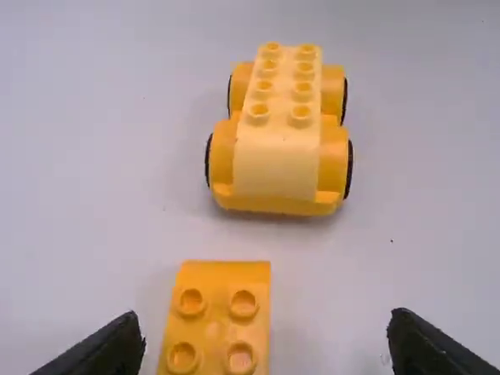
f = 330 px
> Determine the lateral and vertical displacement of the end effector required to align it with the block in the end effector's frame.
Left 16 mm, down 4 mm.
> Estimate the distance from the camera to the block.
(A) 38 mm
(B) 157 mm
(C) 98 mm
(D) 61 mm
C
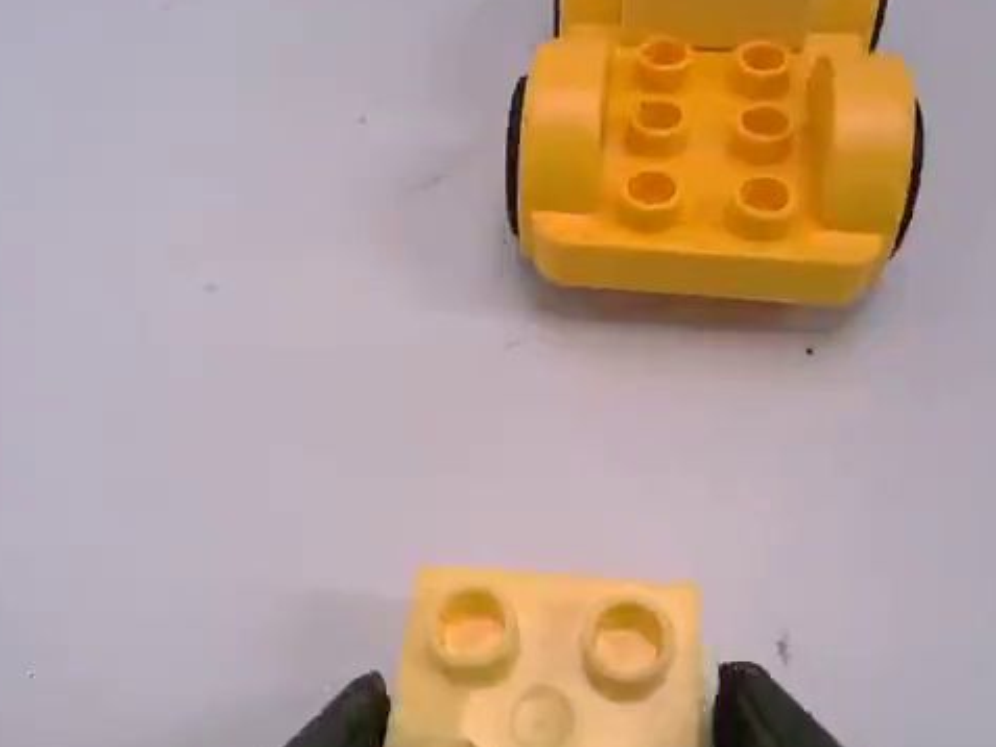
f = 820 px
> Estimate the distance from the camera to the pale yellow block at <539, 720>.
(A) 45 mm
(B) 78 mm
B
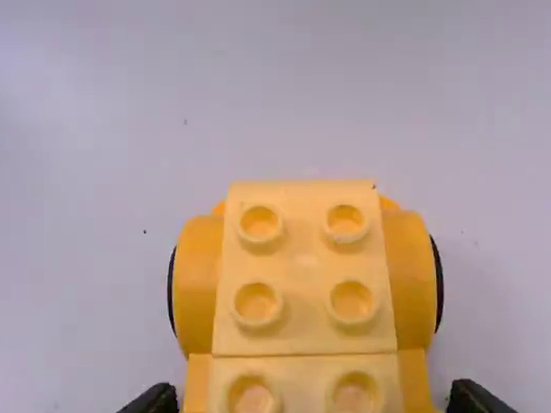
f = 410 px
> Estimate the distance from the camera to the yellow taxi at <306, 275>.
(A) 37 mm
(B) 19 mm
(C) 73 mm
C
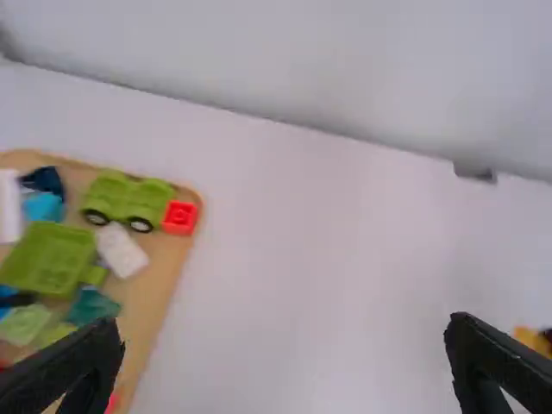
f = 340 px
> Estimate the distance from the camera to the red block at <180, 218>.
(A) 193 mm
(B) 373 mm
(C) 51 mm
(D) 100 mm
B
